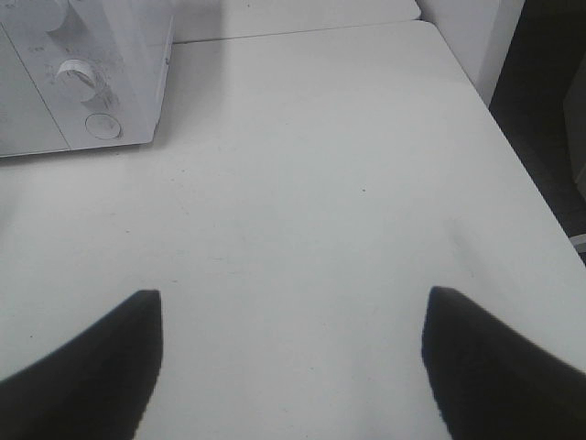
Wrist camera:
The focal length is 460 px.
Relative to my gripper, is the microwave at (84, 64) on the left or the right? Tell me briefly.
Left!
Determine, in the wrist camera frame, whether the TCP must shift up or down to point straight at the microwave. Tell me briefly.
Needs to go up.
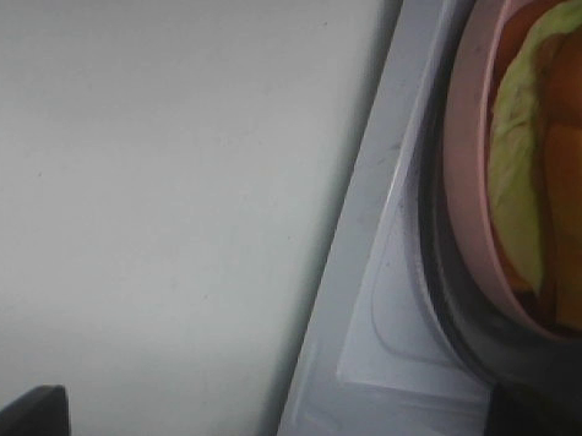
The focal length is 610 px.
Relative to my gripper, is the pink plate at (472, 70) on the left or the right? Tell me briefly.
Right!
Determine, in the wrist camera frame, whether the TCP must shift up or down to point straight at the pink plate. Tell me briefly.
Needs to go up.
